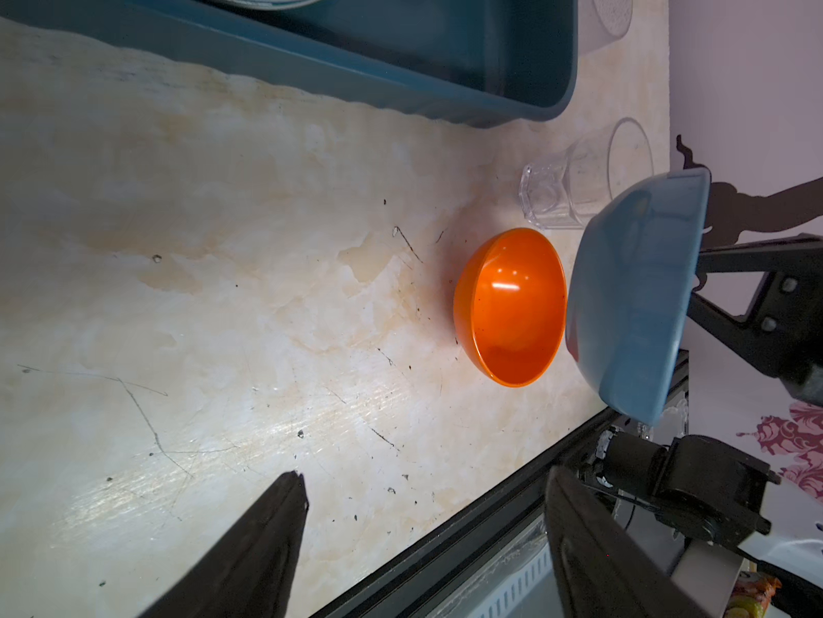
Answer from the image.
the orange bowl seen at [511, 294] distance to camera (inches) = 12.0
lateral move to align with the orange bowl seen at [511, 294] (inches; positive means right) = +3.2
